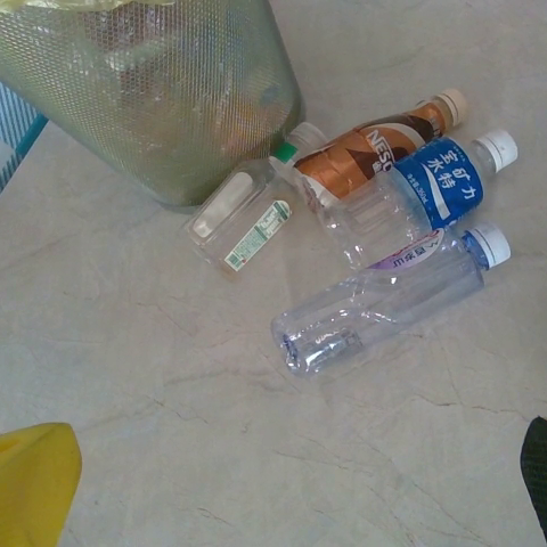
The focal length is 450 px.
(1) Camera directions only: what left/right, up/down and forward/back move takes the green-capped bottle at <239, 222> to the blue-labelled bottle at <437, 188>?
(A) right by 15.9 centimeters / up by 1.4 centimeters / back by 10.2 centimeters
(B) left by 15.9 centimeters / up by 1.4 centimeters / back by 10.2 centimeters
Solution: A
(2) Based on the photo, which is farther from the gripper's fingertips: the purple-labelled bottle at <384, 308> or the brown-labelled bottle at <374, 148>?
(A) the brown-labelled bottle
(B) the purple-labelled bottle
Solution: A
